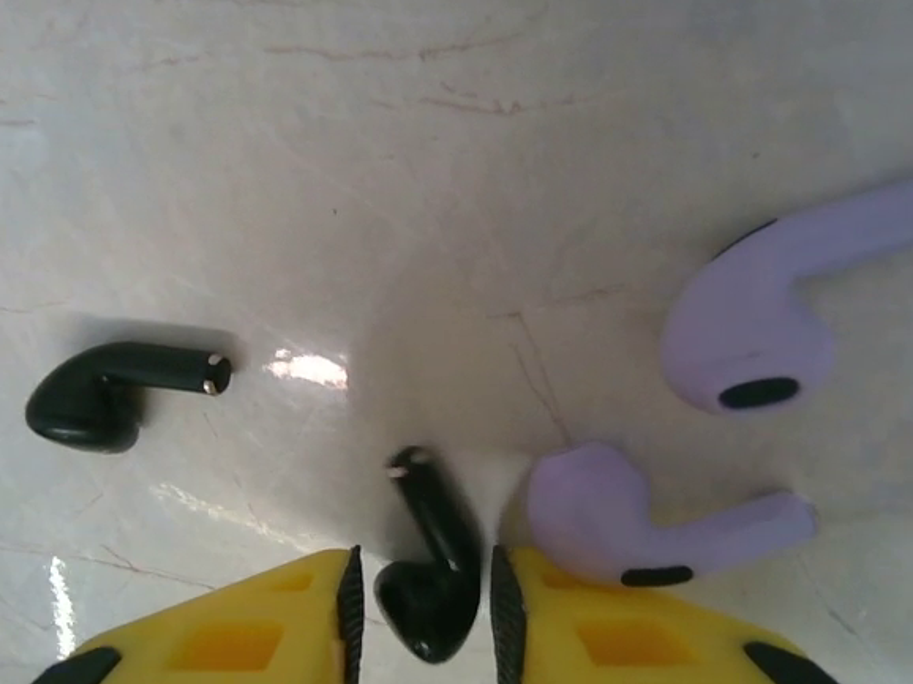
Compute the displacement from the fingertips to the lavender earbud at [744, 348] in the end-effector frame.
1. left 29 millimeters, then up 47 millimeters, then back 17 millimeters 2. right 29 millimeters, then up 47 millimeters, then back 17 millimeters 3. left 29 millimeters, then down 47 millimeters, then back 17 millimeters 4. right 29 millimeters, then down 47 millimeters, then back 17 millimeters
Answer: 2
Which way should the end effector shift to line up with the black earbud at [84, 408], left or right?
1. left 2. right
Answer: 1
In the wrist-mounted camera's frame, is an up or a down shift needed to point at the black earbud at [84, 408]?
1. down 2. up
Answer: 2
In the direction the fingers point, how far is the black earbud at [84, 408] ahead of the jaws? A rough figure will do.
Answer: 10 millimeters.
